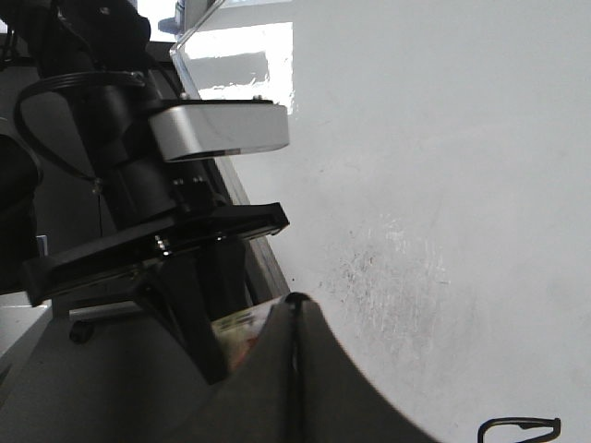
Who is nearer to the camera, point (451, 181) or point (67, 351)? Format: JSON

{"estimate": "point (451, 181)"}

Please compute the straight-line distance between point (137, 379) and point (67, 351). Report lengths in cm. Format: JSON

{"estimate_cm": 22}

What distance is point (138, 34) from the camera at (cm)? Format: JSON

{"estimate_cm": 29}

Using depth, how far is point (138, 34) from point (176, 101) (cm)? Format: JSON

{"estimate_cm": 11}

Find the depth of point (25, 226). Report lengths in cm. Format: JSON

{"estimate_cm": 46}

Determine whether point (126, 91) or point (137, 379) is closer to the camera. Format: JSON

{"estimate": "point (126, 91)"}

What depth does the camera see point (176, 101) at (cm)? Format: JSON

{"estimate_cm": 21}

